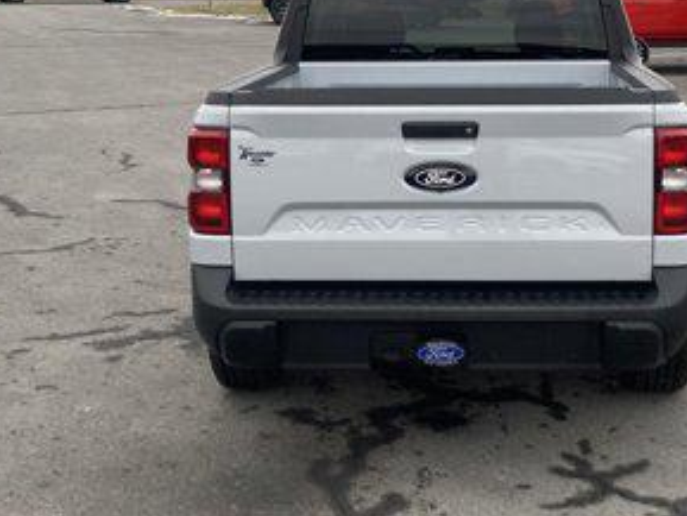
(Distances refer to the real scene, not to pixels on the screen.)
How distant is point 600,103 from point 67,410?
2.43 meters

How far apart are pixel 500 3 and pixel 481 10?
0.09 metres

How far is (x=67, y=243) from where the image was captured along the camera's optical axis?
7092 mm

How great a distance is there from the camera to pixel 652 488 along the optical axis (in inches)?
144

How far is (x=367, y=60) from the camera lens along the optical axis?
5008 millimetres

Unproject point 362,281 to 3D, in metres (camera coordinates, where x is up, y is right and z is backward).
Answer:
(-0.08, 0.07, -3.72)

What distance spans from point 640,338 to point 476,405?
1.01 m

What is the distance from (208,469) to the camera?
3.96 metres

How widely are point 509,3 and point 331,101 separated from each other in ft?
5.41

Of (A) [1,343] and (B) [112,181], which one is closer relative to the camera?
(A) [1,343]

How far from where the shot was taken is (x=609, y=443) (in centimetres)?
400

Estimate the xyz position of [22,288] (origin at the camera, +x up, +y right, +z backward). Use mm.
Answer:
(-151, -1707, -6196)

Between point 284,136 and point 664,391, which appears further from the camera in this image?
point 664,391

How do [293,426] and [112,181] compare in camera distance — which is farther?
[112,181]

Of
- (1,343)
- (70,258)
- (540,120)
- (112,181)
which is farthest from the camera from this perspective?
(112,181)

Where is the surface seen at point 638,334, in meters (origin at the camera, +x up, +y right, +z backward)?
(-0.25, 0.95, -3.53)

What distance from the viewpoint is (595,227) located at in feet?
11.7

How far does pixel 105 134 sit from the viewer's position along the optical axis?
37.2ft

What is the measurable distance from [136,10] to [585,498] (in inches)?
1349

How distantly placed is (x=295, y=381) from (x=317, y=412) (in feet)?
1.00

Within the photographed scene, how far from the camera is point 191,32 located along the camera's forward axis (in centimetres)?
2648

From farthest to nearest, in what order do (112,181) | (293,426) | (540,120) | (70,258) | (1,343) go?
(112,181), (70,258), (1,343), (293,426), (540,120)

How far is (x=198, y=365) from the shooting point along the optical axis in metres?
4.93
